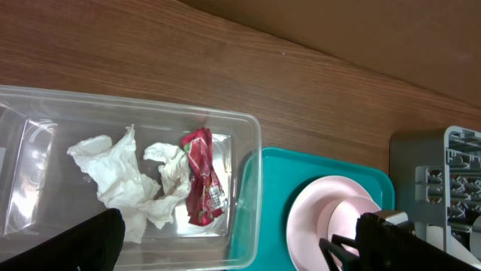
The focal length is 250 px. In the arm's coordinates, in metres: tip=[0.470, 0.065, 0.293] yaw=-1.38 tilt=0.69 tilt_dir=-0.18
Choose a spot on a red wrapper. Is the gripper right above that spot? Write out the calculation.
Red wrapper: pixel (201, 177)
Where the gripper would land: (188, 191)
Error right in the picture ≈ 0.018 m
Error up in the picture ≈ 0.019 m
Picture right, in the arm's axes = (cos(yaw), sin(yaw)) = (cos(-1.38), sin(-1.38)) = (0.190, -0.982)
Picture up, in the arm's axes = (-sin(yaw), cos(yaw)) = (0.982, 0.190)
Move = error right × picture right + error up × picture up = 0.018 × (0.190, -0.982) + 0.019 × (0.982, 0.190) = (0.022, -0.014) m
Target = tip + move = (0.470, 0.065) + (0.022, -0.014) = (0.492, 0.051) m
Length of the move = √(0.022² + (-0.014)²) = 0.026 m
Lined up (within 0.02 m)? 0.026 ≥ 0.02, so no
